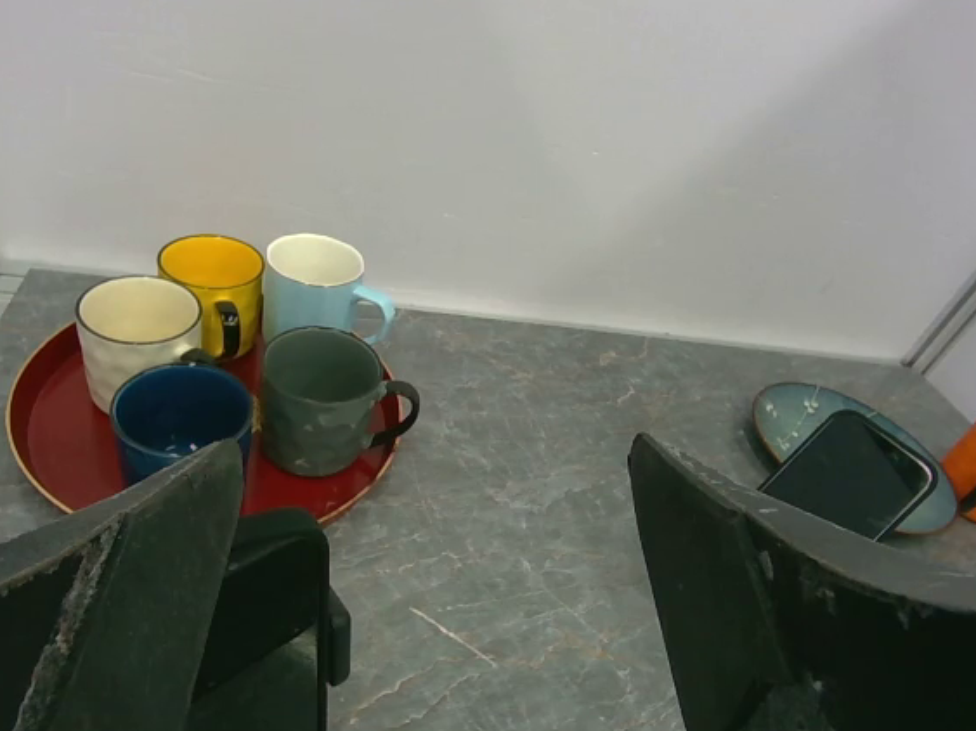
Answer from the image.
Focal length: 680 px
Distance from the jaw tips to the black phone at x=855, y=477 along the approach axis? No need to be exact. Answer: 0.15m in the pointing direction.
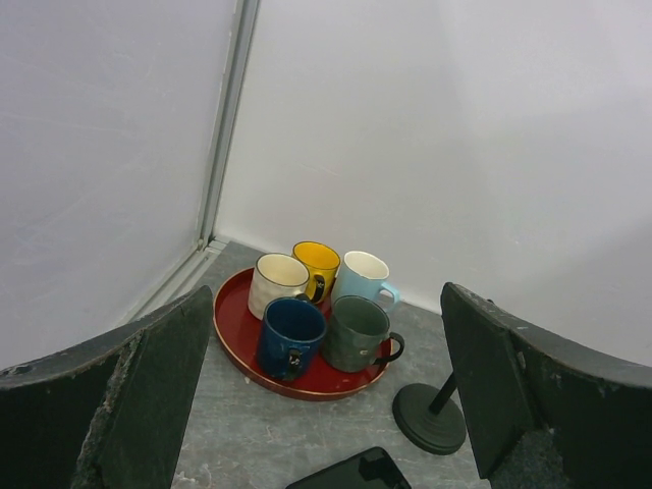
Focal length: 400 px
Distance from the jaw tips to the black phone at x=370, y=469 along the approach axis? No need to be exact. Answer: 0.02m in the pointing direction.
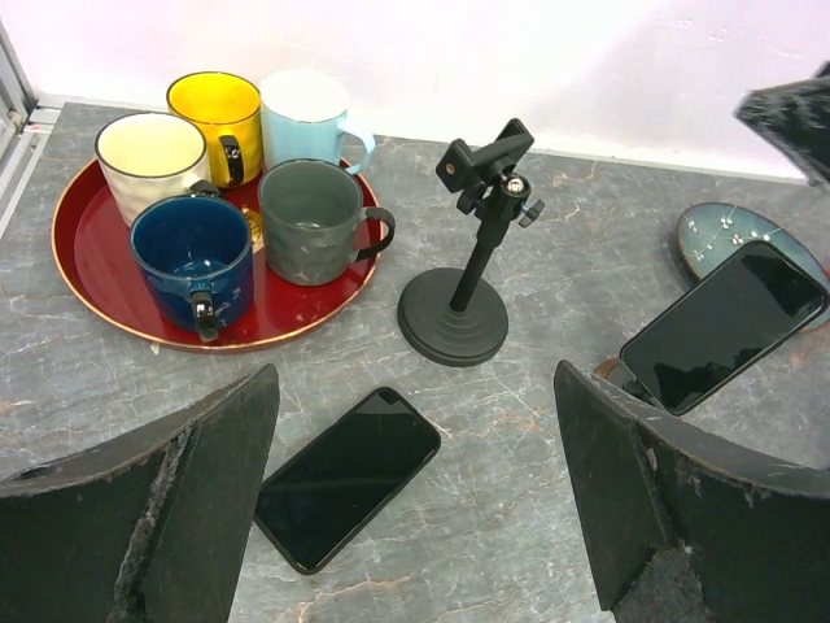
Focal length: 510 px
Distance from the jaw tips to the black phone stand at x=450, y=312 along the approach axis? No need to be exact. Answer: 0.23m in the pointing direction.
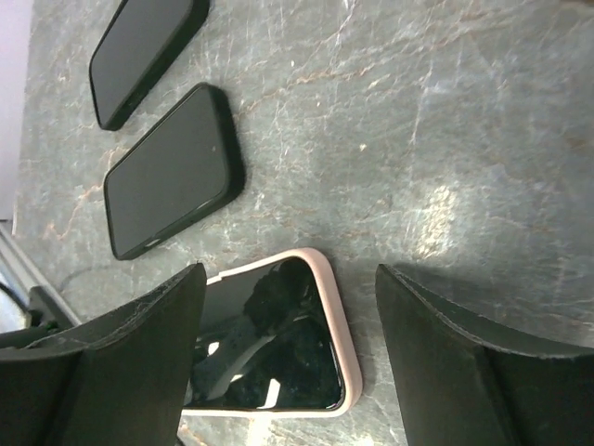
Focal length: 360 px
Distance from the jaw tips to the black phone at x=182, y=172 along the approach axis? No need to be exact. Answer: 0.09m in the pointing direction.
